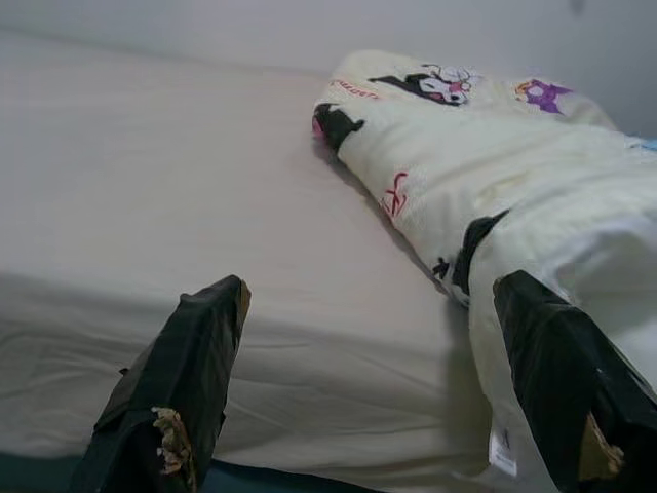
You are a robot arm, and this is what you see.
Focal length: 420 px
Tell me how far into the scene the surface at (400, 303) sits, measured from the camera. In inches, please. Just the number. 14.7
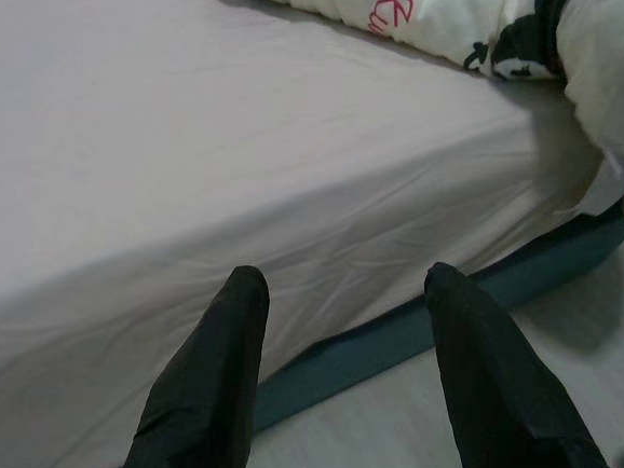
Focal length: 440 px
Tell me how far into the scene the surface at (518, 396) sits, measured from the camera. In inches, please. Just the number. 2.6
